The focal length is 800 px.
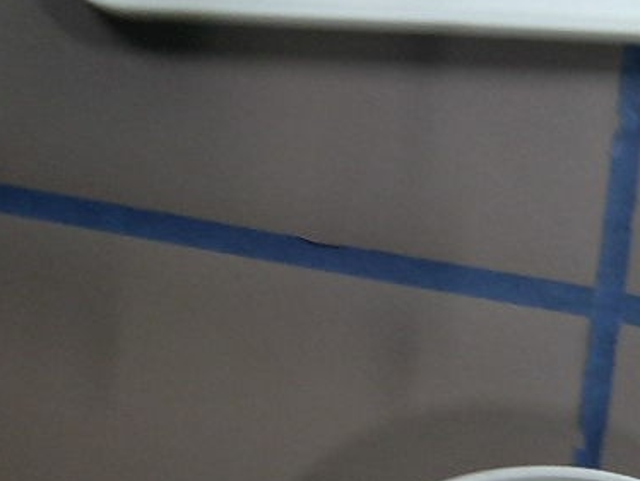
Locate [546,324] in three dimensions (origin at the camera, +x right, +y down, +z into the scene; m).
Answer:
(0.074, 0.027, 0.257)

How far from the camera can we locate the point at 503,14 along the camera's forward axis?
10.39 inches

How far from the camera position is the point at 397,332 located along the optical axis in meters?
0.26

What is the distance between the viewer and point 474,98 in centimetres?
26.8

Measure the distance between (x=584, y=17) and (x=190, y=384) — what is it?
0.18 meters

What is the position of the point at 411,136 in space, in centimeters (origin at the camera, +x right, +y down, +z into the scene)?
(3.1, -3.5, 26.8)

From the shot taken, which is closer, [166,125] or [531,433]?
[531,433]

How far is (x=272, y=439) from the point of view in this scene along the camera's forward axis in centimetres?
25.8

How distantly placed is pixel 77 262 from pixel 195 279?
0.04 metres

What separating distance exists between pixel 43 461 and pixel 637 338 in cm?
19.9

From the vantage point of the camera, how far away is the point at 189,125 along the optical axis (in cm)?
27.3

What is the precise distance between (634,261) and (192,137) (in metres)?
0.15

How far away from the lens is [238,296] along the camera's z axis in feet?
0.87

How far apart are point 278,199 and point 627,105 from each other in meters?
0.12

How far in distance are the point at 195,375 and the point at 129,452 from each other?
0.110 feet

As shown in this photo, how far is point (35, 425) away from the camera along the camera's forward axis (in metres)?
0.26

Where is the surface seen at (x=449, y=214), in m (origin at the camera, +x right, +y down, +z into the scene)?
(0.043, -0.008, 0.264)

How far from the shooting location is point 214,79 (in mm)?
275

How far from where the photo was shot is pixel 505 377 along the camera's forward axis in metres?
0.26
